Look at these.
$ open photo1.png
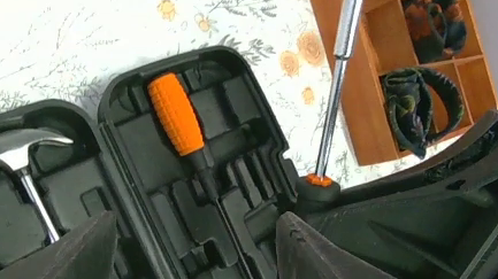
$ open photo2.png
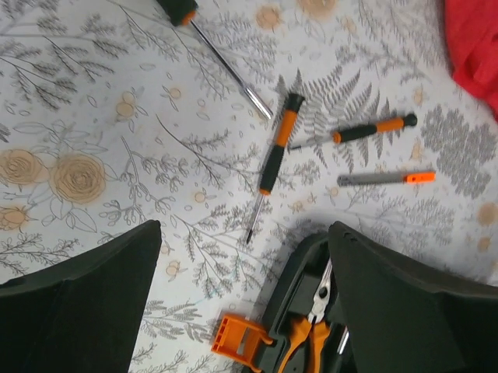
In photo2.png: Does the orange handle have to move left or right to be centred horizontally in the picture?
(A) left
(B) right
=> (A)
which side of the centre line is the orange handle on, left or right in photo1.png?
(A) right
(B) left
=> (B)
